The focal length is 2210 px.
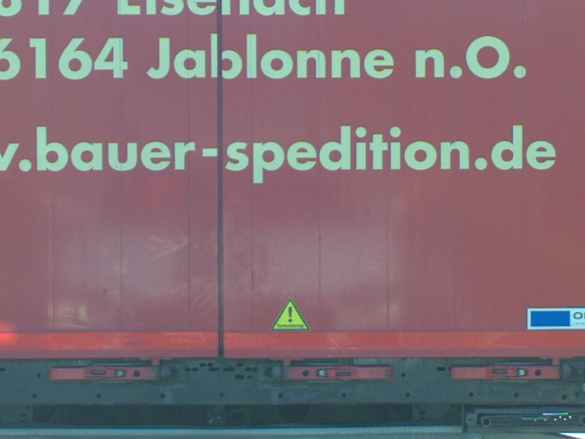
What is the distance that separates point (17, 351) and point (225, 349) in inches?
23.8

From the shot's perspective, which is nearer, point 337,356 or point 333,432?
point 337,356

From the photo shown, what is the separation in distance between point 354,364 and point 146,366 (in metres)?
0.62

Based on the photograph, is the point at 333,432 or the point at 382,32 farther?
the point at 333,432

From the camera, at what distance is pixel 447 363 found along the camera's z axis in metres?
6.50

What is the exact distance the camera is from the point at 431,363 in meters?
6.50

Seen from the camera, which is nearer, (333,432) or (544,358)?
(544,358)

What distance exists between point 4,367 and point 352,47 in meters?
1.39

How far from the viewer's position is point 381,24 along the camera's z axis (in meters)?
6.56

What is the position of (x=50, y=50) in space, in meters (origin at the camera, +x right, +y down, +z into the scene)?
(-0.70, -0.49, 6.41)

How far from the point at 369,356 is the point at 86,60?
120 centimetres

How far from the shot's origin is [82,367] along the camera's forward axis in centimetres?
655

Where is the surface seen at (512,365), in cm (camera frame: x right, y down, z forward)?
(65, 43, 654)

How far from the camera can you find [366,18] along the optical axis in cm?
665

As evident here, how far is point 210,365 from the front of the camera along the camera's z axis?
255 inches

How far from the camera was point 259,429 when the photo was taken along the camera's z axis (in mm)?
9312

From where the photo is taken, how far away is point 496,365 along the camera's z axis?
6528 mm

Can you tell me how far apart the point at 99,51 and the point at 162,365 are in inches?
36.9

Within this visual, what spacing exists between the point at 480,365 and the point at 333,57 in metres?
1.01

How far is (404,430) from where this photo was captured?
868cm

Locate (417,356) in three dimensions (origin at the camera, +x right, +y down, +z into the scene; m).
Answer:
(0.36, 0.40, 6.45)
